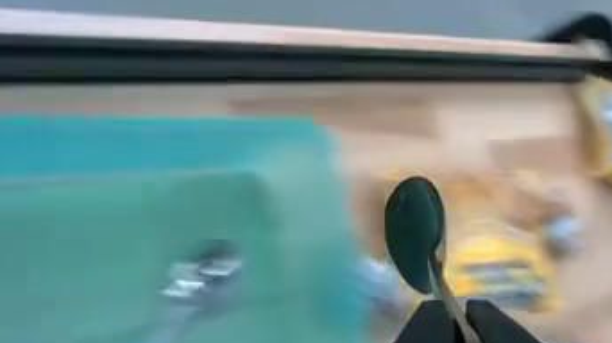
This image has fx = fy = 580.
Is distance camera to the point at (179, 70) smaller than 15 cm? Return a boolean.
false
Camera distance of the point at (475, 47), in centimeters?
~49.0 cm
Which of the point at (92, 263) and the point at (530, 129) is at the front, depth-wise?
the point at (92, 263)
